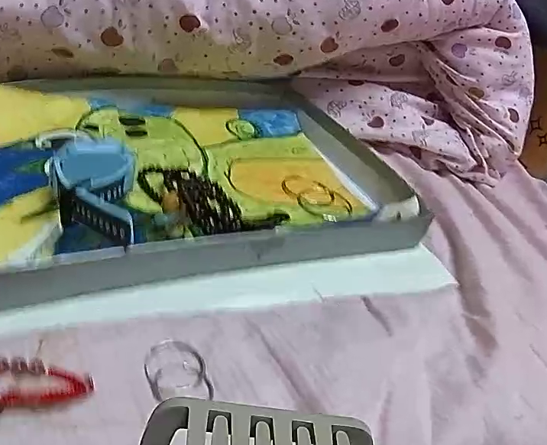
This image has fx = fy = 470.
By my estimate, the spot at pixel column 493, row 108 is 505 mm from the camera.
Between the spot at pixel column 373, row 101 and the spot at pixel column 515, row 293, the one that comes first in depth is the spot at pixel column 515, row 293.
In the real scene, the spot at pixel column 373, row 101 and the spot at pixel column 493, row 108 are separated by 142 mm, point to point.
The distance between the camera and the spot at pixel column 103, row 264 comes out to 223 mm.
